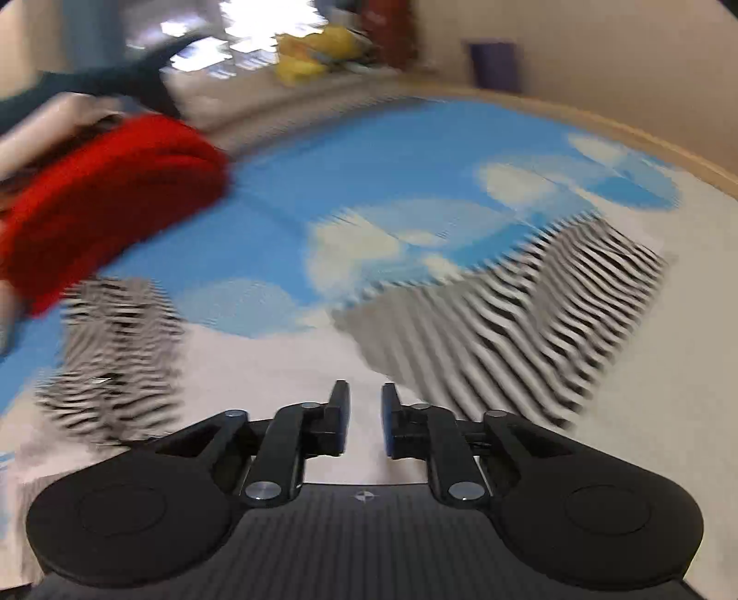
By how much does the camera's distance to the point at (x=330, y=290) exceed its distance to the point at (x=317, y=416) (millimeters)? About 280 millimetres
Straight-line distance, the point at (x=267, y=303) to the point at (x=526, y=412) (millimeters)? About 290 millimetres
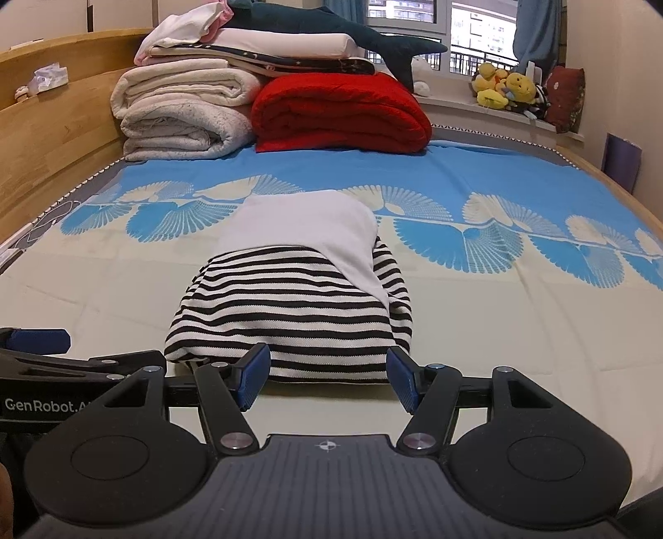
By how much does the camera's distance to the point at (x=281, y=140) exceed its distance to the point at (x=289, y=321) (millimeters)? About 649 millimetres
Straight-line distance, the point at (x=236, y=344) to the point at (x=518, y=136) (millimeters)? About 1590 millimetres
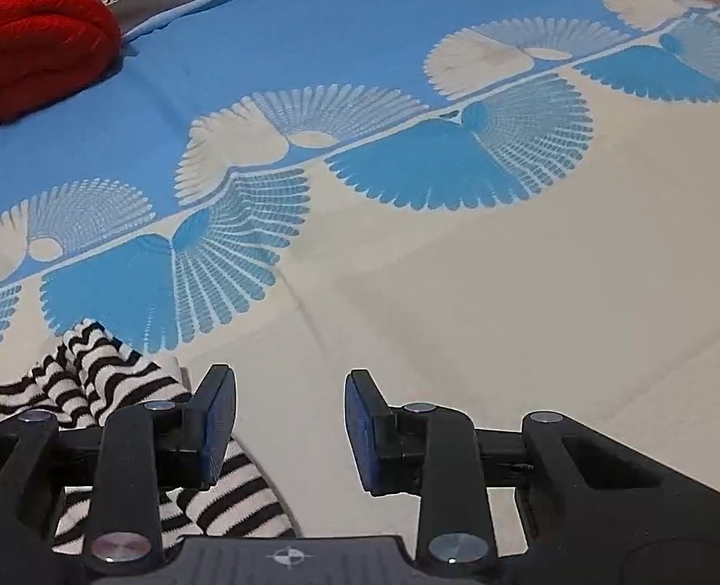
Straight-line distance, the point at (x=583, y=181) to the point at (x=676, y=292) (millimeters)? About 132 millimetres
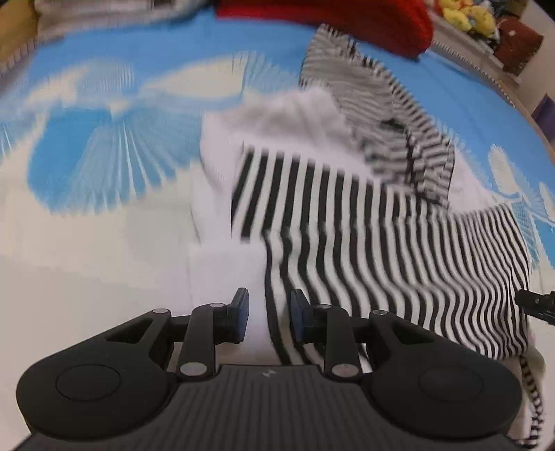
Straight-line distance, the point at (x=124, y=251) to the point at (x=153, y=168) (millimeters)? About 88 millimetres
